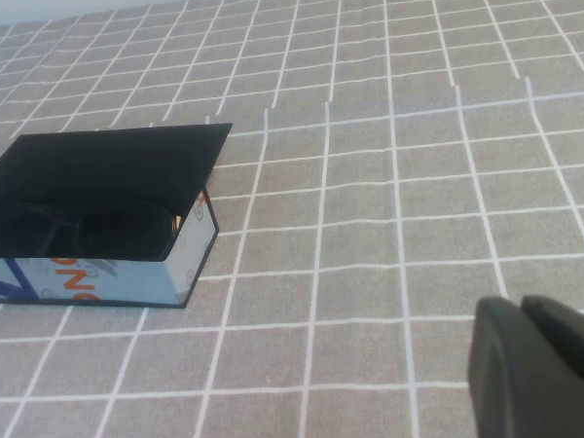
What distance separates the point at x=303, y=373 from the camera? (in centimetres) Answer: 27.9cm
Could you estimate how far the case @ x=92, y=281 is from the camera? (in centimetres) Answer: 33.5cm
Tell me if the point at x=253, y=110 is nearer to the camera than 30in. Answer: yes
